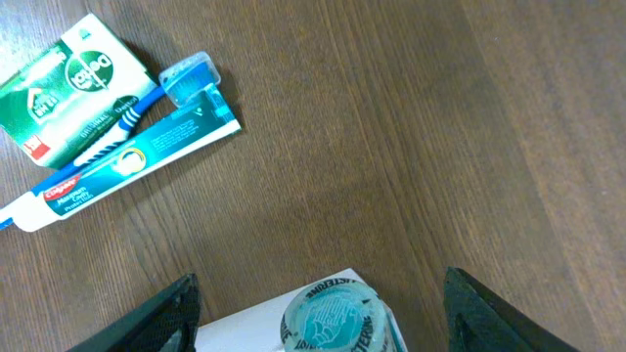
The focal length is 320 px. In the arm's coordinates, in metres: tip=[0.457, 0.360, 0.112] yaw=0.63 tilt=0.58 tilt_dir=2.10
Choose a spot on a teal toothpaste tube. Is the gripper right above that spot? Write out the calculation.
Teal toothpaste tube: at (202, 121)
Spot straight below the gripper: (309, 290)
Offset right in the image ~ -0.065 m
Offset up in the image ~ 0.086 m
Image right, in the arm's axes = (cos(yaw), sin(yaw)) = (cos(0.63), sin(0.63)) = (0.808, 0.589)
Image up, in the arm's axes = (-sin(yaw), cos(yaw)) = (-0.589, 0.808)
Move = offset right * image right + offset up * image up = -0.065 * (0.808, 0.589) + 0.086 * (-0.589, 0.808) = (-0.103, 0.031) m
New position = tip + move = (0.457, 0.360) + (-0.103, 0.031) = (0.354, 0.391) m
Length of the move = sqrt((-0.103)**2 + 0.031**2) = 0.108 m
Lined up (within 0.02 m)? 0.108 >= 0.02, so no
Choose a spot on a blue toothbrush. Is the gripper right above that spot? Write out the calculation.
Blue toothbrush: at (192, 74)
Spot straight below the gripper: (309, 290)
Offset right in the image ~ -0.072 m
Offset up in the image ~ 0.117 m
Image right, in the arm's axes = (cos(yaw), sin(yaw)) = (cos(0.63), sin(0.63)) = (0.808, 0.589)
Image up, in the arm's axes = (-sin(yaw), cos(yaw)) = (-0.589, 0.808)
Move = offset right * image right + offset up * image up = -0.072 * (0.808, 0.589) + 0.117 * (-0.589, 0.808) = (-0.127, 0.052) m
New position = tip + move = (0.457, 0.360) + (-0.127, 0.052) = (0.330, 0.412) m
Length of the move = sqrt((-0.127)**2 + 0.052**2) = 0.137 m
Lined up (within 0.02 m)? 0.137 >= 0.02, so no
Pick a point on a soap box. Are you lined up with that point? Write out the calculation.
Soap box: at (68, 96)
Spot straight below the gripper: (309, 290)
Offset right in the image ~ -0.140 m
Offset up in the image ~ 0.095 m
Image right, in the arm's axes = (cos(yaw), sin(yaw)) = (cos(0.63), sin(0.63)) = (0.808, 0.589)
Image up, in the arm's axes = (-sin(yaw), cos(yaw)) = (-0.589, 0.808)
Move = offset right * image right + offset up * image up = -0.140 * (0.808, 0.589) + 0.095 * (-0.589, 0.808) = (-0.169, -0.006) m
New position = tip + move = (0.457, 0.360) + (-0.169, -0.006) = (0.288, 0.354) m
Length of the move = sqrt((-0.169)**2 + (-0.006)**2) = 0.169 m
Lined up (within 0.02 m)? 0.169 >= 0.02, so no
